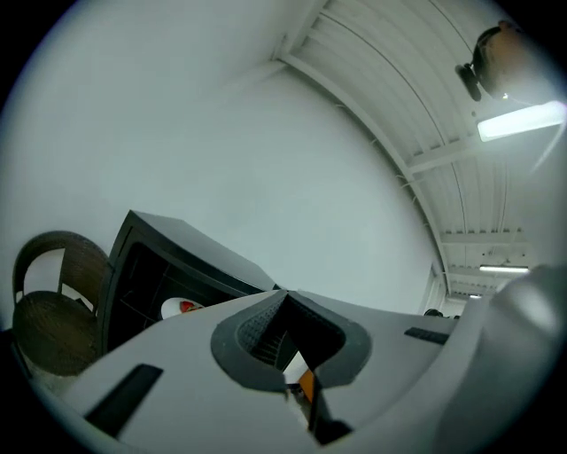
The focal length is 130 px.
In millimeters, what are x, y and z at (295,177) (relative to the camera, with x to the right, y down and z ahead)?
(78, -347, 923)

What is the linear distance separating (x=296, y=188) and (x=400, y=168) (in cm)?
147.9

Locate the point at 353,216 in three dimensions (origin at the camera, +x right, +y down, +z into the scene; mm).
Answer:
(606, -82, 1092)

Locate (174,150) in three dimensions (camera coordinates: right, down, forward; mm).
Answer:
(-671, -465, 617)

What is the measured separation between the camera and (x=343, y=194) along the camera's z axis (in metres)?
1.064

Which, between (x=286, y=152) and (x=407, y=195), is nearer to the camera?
(x=286, y=152)

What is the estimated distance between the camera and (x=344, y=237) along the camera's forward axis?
1.050 meters

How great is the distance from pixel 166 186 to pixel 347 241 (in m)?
1.351

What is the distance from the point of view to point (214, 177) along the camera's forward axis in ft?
2.388

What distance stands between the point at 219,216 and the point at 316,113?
1242mm

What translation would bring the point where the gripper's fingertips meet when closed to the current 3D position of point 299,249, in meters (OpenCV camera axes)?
(0.099, 0.111, 0.813)

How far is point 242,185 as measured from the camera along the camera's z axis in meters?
0.791

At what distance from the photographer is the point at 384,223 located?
123.3 cm

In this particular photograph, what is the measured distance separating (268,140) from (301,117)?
0.421 m

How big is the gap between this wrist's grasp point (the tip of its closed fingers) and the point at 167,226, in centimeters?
30.4

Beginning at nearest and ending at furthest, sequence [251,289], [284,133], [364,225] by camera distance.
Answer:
[251,289] < [284,133] < [364,225]

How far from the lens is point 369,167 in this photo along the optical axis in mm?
1213

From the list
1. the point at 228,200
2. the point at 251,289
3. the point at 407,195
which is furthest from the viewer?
the point at 407,195

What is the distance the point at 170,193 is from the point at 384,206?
1.863 metres

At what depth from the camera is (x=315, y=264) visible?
960 mm

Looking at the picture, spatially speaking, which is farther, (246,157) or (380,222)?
(380,222)

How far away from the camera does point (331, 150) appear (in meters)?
1.049

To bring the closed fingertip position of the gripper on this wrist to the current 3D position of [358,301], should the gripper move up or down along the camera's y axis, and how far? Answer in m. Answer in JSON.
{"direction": "down", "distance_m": 0.665}

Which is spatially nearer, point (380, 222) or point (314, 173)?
point (314, 173)

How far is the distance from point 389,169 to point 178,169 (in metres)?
2.090

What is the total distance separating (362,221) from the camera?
112.6 centimetres

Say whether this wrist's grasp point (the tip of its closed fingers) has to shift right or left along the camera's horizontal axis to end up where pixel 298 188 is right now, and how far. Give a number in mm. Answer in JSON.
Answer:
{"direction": "right", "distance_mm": 88}
